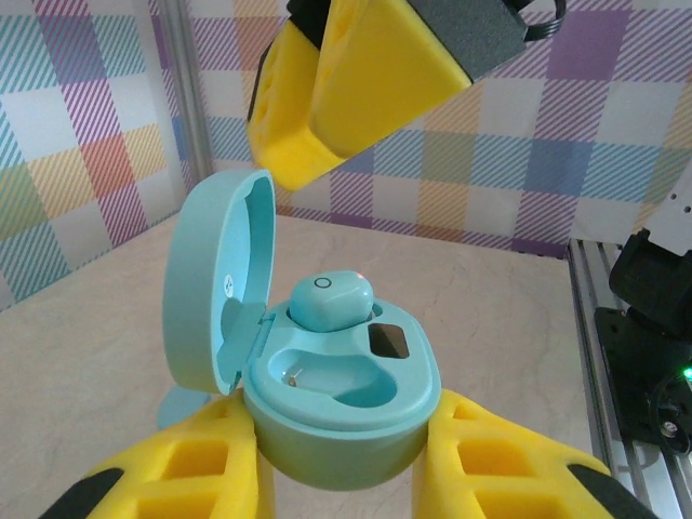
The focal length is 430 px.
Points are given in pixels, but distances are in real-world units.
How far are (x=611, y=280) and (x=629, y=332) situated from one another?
0.197ft

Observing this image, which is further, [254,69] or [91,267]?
[254,69]

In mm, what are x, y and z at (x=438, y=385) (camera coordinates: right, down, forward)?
(19, 24, 80)

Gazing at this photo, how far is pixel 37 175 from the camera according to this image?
60.1cm

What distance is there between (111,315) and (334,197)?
46.1 centimetres

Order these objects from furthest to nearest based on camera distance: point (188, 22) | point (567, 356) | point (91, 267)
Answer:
point (188, 22) > point (91, 267) > point (567, 356)

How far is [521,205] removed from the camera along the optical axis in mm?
726

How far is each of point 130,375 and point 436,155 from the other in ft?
1.892

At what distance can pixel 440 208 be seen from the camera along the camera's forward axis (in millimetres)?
781

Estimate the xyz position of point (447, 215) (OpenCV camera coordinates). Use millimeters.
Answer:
(198, -83, 783)

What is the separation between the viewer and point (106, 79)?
684 millimetres

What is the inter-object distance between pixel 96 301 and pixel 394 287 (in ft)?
1.350

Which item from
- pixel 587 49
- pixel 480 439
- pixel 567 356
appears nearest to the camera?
pixel 480 439

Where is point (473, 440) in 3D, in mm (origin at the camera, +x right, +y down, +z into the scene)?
(21, 29, 68)

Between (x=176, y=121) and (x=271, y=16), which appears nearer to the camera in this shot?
(x=271, y=16)

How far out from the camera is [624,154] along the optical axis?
0.637m

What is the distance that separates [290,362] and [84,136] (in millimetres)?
729

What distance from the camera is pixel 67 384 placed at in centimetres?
44.4

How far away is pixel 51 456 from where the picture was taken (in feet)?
1.217

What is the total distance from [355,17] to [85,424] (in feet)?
1.447

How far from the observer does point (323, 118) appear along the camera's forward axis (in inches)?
4.27

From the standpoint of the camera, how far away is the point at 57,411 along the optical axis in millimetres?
414

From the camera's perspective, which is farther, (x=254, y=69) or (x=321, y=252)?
(x=254, y=69)
